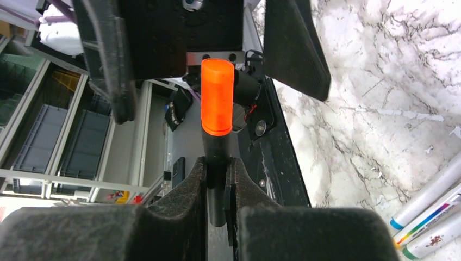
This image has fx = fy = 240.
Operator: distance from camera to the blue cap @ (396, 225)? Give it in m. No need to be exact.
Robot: Depth: 0.22 m.
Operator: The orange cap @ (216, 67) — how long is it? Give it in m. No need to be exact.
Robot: 0.04 m or so.
